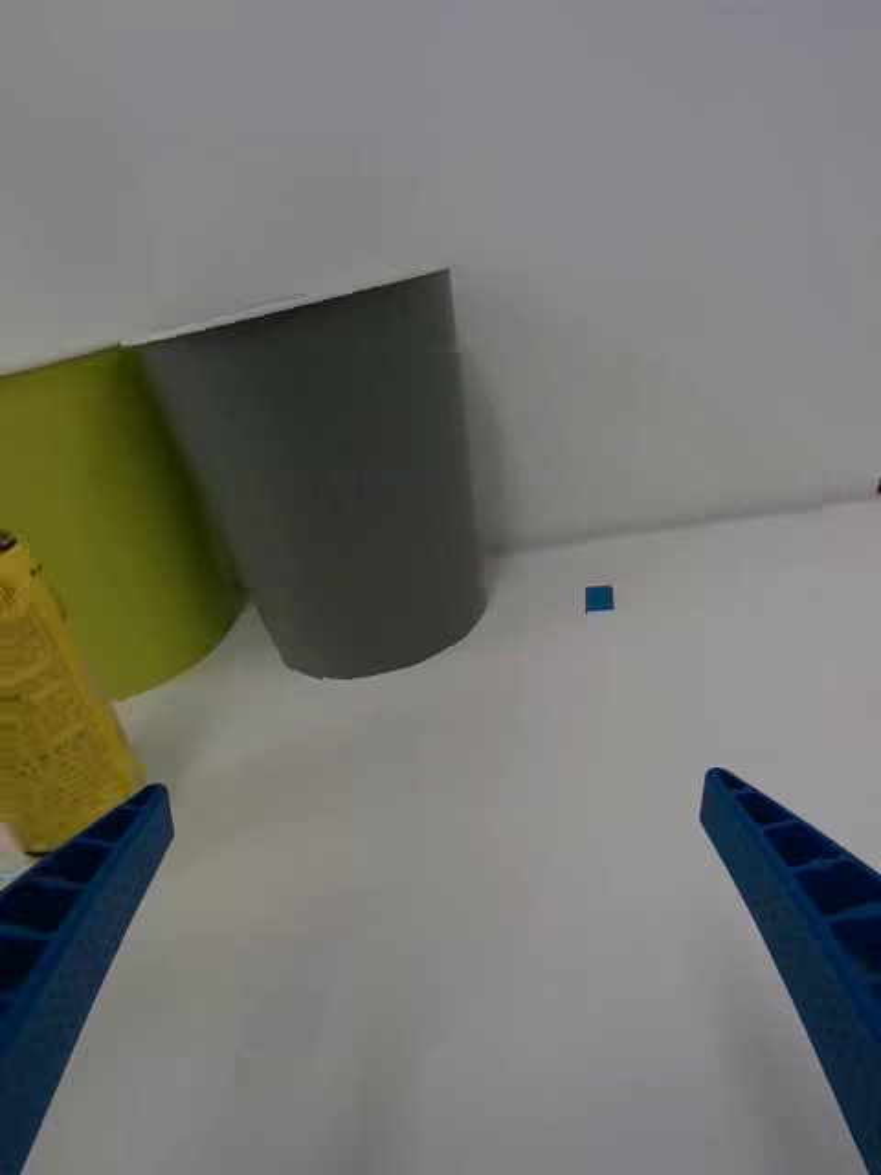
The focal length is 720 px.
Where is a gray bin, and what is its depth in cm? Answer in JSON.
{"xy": [338, 480], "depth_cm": 40.1}
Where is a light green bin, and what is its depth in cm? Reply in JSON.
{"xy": [101, 524], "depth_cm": 46.2}
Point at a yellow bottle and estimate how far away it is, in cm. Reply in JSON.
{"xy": [52, 716], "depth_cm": 31.4}
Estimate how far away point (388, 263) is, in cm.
51.8
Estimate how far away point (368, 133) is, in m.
0.481
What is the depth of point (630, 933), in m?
0.261
